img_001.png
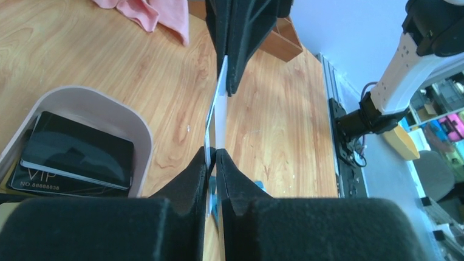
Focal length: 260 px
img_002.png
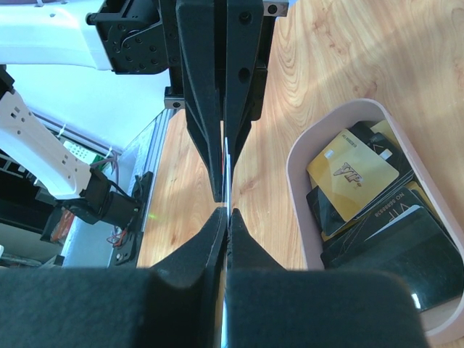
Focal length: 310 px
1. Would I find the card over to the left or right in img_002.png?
right
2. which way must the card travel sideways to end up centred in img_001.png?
right
